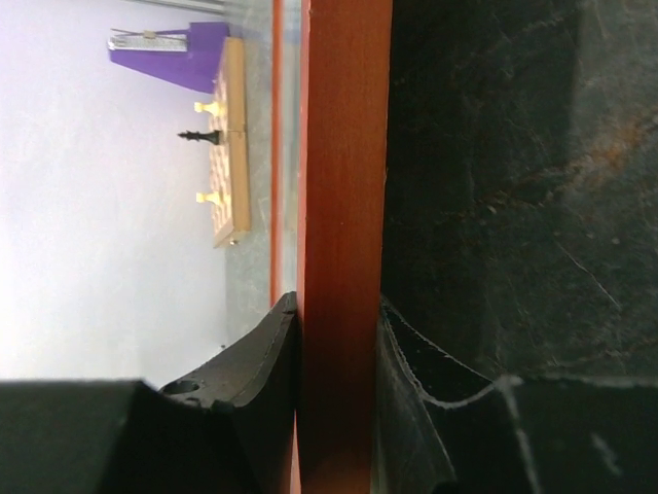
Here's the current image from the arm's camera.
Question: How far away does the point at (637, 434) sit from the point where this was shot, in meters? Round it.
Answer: 0.03 m

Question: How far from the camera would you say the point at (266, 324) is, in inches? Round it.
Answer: 4 in

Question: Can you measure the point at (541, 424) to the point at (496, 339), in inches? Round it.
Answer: 6 in

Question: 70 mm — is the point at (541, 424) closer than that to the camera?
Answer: yes

